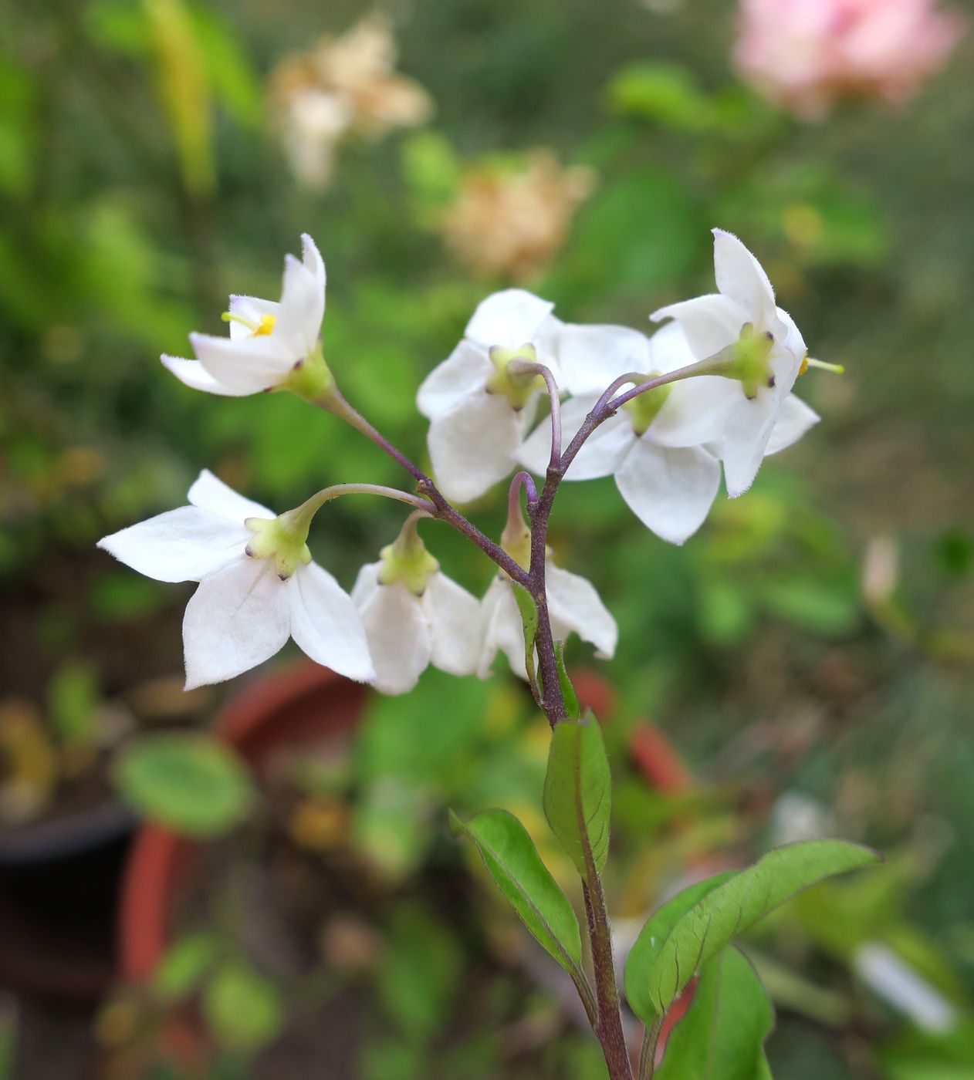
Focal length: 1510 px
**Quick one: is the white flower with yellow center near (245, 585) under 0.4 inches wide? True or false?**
False.

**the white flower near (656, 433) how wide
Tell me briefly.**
About 0.9 inches across.

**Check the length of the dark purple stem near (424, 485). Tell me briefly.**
It measures roughly 0.9 inches.

